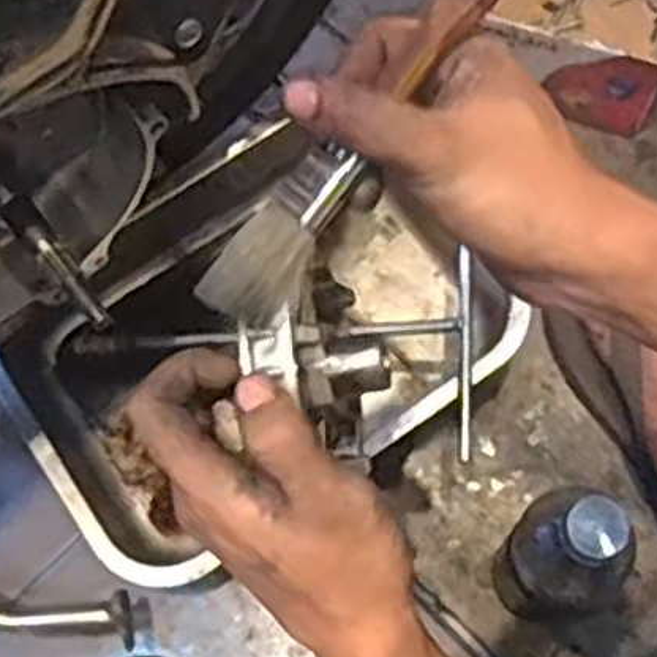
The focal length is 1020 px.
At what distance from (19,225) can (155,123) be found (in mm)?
92

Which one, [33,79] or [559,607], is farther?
[559,607]

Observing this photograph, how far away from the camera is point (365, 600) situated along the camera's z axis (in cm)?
36.6

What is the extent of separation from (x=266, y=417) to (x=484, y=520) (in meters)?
0.462

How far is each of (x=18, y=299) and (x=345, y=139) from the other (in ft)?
1.107

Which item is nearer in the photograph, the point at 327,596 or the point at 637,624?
the point at 327,596

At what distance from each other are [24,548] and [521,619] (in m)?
0.387

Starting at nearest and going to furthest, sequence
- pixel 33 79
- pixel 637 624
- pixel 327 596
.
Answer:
pixel 327 596, pixel 33 79, pixel 637 624

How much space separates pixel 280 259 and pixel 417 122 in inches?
2.75

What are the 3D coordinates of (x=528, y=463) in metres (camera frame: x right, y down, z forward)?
(0.156, 0.105, 0.791)

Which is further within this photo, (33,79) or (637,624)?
(637,624)

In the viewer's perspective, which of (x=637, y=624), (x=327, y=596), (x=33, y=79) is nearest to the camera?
(x=327, y=596)

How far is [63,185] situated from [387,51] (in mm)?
301

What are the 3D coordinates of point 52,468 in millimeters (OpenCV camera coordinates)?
(-199, 101, 747)

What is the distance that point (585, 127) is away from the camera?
886mm

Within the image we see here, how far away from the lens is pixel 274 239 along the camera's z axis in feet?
1.224

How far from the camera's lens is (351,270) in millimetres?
846

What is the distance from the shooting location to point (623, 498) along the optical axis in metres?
0.764

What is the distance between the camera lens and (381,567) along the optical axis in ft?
1.197

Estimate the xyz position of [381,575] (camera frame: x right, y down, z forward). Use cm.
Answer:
(1.9, 8.8, 36.5)

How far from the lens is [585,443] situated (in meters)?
0.784

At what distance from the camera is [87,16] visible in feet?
1.428

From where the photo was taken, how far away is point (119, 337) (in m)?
0.836
